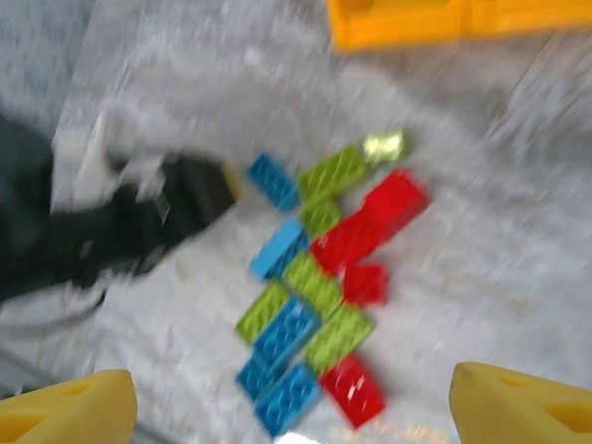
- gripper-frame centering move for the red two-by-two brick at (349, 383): 5 cm to the right, then 16 cm down
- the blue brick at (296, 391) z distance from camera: 32 cm
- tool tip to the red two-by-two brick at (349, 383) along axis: 15 cm
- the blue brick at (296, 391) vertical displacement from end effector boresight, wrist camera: 18 cm down
